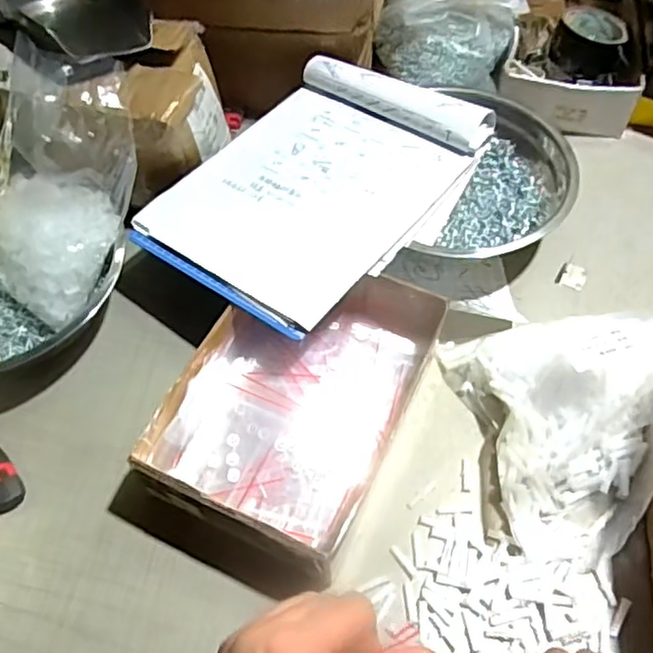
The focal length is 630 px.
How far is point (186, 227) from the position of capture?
0.594 m

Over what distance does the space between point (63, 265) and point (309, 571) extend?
1.133 feet

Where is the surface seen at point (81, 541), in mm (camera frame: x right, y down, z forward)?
(-200, 176, 511)

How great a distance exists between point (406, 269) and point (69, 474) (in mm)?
380

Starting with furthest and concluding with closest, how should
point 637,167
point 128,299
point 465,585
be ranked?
1. point 637,167
2. point 128,299
3. point 465,585

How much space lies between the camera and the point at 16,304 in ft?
1.925

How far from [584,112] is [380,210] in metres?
0.329

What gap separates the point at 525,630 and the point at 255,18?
2.095ft

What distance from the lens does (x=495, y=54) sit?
2.591 feet

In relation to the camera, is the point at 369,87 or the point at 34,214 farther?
the point at 369,87

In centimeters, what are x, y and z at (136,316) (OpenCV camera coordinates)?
(-19.1, -1.0, 62.9)

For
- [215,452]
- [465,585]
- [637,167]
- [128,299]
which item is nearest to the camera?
[465,585]

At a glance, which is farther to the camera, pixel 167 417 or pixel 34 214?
pixel 34 214

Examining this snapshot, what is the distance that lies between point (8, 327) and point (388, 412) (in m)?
0.357

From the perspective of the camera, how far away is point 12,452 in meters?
0.546

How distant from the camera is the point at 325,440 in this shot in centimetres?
52.9

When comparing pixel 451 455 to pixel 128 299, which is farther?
pixel 128 299

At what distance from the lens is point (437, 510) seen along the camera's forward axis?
1.695 feet

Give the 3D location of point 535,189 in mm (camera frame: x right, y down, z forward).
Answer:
(228, -150, 683)

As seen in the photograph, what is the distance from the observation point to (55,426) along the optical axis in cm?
56.8

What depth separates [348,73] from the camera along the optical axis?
67.9 cm

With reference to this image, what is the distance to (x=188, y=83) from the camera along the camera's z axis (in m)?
0.612

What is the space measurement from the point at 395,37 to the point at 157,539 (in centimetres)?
66.0
